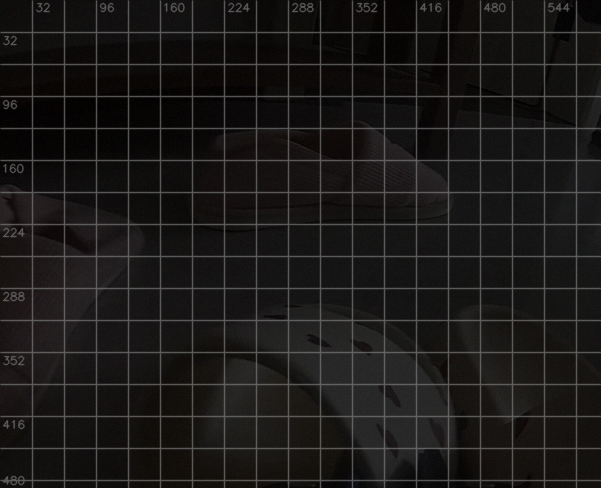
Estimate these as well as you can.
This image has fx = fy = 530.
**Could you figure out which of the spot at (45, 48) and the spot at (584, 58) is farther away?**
The spot at (584, 58)

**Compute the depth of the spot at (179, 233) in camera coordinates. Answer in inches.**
Roughly 15.9 inches

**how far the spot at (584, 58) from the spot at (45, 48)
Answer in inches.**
Roughly 45.9 inches

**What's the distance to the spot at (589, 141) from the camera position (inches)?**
Roughly 40.3 inches

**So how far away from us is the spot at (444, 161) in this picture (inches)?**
Roughly 26.5 inches

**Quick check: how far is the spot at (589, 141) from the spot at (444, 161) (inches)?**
Roughly 22.3 inches

